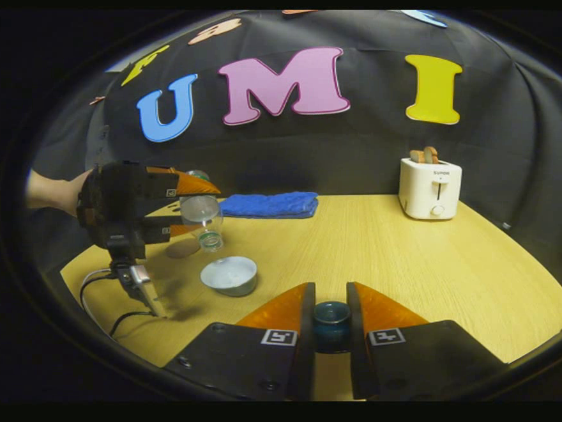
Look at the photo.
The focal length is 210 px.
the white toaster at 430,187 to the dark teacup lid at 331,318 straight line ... 0.414 meters
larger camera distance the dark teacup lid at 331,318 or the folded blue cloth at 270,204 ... the folded blue cloth
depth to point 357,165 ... 0.564 meters
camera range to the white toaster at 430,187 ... 0.355 meters
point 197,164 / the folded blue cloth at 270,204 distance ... 0.341 meters
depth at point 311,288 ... 0.129 meters
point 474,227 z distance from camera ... 0.314 meters
